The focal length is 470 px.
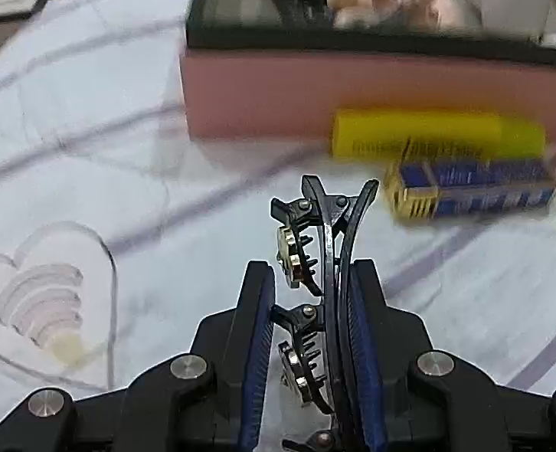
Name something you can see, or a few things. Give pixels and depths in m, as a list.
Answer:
- hair clip (328,339): 0.107 m
- box (433,103): 0.191 m

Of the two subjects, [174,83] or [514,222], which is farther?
[174,83]

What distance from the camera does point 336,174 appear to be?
7.69 inches

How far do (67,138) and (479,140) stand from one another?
0.185m

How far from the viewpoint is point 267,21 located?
163 mm

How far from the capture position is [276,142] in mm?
204

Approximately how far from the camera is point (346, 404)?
0.332 feet

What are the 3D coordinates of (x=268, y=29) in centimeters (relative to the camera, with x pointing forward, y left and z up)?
(16.3, 0.4, 7.2)

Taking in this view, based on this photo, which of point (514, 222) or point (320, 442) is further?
point (514, 222)

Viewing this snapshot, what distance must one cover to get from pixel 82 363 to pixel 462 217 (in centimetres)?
15.6

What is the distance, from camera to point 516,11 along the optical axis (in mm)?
241

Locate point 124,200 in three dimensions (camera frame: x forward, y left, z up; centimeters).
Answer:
(18.1, 6.1, 0.9)

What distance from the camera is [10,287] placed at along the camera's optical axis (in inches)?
6.07

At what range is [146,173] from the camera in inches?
7.45

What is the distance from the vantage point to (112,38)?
241mm

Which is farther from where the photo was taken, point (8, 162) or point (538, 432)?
point (8, 162)

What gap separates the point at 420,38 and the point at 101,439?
169mm

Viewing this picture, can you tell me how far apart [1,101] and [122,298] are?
0.134m
